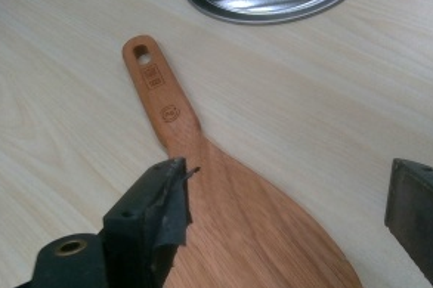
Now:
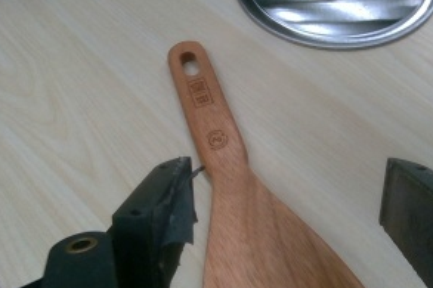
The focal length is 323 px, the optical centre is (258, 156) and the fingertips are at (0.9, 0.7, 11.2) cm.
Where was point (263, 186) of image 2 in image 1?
[215, 148]
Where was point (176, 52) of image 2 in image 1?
[129, 46]
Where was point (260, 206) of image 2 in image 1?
[213, 164]
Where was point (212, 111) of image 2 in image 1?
[164, 90]
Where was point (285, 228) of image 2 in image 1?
[238, 180]
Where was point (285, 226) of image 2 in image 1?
[238, 178]
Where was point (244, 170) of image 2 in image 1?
[196, 136]
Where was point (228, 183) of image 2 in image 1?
[182, 149]
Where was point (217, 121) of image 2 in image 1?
[169, 98]
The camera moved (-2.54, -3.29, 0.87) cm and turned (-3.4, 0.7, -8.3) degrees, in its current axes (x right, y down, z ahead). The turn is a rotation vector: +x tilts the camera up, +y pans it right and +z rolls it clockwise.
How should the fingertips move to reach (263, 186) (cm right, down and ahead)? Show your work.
Match in image 1: (215, 148)
Lens distortion: small
Corrected for the turn = (215, 148) rotated by (3.4, -0.7, 8.3) degrees = (214, 122)
Disparity in y = 122 - 186 = -64 px
Pixels from centre = 122 - 156 = -34 px
Depth = (focal length * move down - pixels from centre * move ahead) / disparity = (323 * (-3.29) - (-34) * 0.87) / (-64) = (-1062.67 - (-29.58)) / (-64) = -1033.09 / (-64) = 16.1 cm
Right of the camera = (x - centre x) * depth / focal length = (263 - 258) * 16.1 / 323 = 0.2 cm
Down from the camera = (y - centre y) * depth / focal length = (186 - 156) * 16.1 / 323 = 1.5 cm
From the fingertips = (right, down, depth) - fingertips = (0.2, 1.5, 16.1) - (0.9, 0.7, 11.2) = (-0.7, 0.8, 4.9) cm
Between the fingers? no
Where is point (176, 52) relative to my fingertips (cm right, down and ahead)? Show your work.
Match in image 1: (129, 46)
Lens distortion: small
Corrected for the turn = (129, 46) rotated by (3.4, -0.7, 8.3) degrees = (140, 5)
Disparity in y = 5 - 52 = -47 px
Pixels from centre = 5 - 156 = -151 px
Depth = (focal length * move down - pixels from centre * move ahead) / disparity = (323 * (-3.29) - (-151) * 0.87) / (-47) = (-1062.67 - (-131.37)) / (-47) = -931.3 / (-47) = 19.8 cm
Right of the camera = (x - centre x) * depth / focal length = (176 - 258) * 19.8 / 323 = -5.0 cm
Down from the camera = (y - centre y) * depth / focal length = (52 - 156) * 19.8 / 323 = -6.4 cm
From the fingertips = (right, down, depth) - fingertips = (-5.0, -6.4, 19.8) - (0.9, 0.7, 11.2) = (-5.9, -7.1, 8.6) cm
Between the fingers? no
